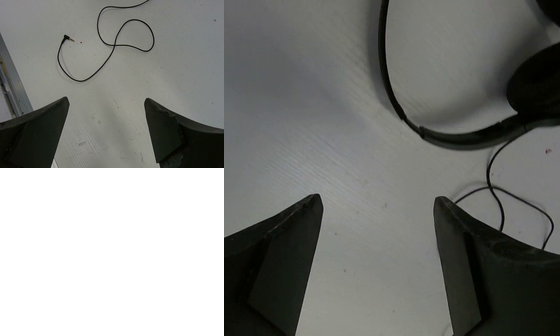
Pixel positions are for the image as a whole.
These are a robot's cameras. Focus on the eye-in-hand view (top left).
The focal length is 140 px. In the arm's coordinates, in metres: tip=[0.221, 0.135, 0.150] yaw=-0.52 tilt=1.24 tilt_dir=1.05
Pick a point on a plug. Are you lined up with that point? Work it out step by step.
Plug: at (66, 38)
Going straight down, the gripper lands at: (109, 116)
Offset right in the image ≈ -0.107 m
Offset up in the image ≈ 0.187 m
Image right, in the arm's axes = (cos(yaw), sin(yaw)) = (cos(-0.52), sin(-0.52)) = (0.868, -0.497)
Image up, in the arm's axes = (-sin(yaw), cos(yaw)) = (0.497, 0.868)
Move = offset right * image right + offset up * image up = -0.107 * (0.868, -0.497) + 0.187 * (0.497, 0.868) = (0.000, 0.215) m
New position = tip + move = (0.221, 0.135) + (0.000, 0.215) = (0.221, 0.350) m
Length of the move = sqrt(0.000^2 + 0.215^2) = 0.215 m
Lined up (within 0.02 m)? 0.215 >= 0.02, so no
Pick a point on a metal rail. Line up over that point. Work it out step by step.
Metal rail: at (10, 84)
Going straight down, the gripper lands at: (109, 116)
Offset right in the image ≈ -0.221 m
Offset up in the image ≈ 0.070 m
Image right, in the arm's axes = (cos(yaw), sin(yaw)) = (cos(-0.52), sin(-0.52)) = (0.868, -0.497)
Image up, in the arm's axes = (-sin(yaw), cos(yaw)) = (0.497, 0.868)
Move = offset right * image right + offset up * image up = -0.221 * (0.868, -0.497) + 0.070 * (0.497, 0.868) = (-0.157, 0.171) m
New position = tip + move = (0.221, 0.135) + (-0.157, 0.171) = (0.064, 0.306) m
Length of the move = sqrt((-0.157)^2 + 0.171^2) = 0.232 m
Lined up already (within 0.02 m)? 0.232 >= 0.02, so no
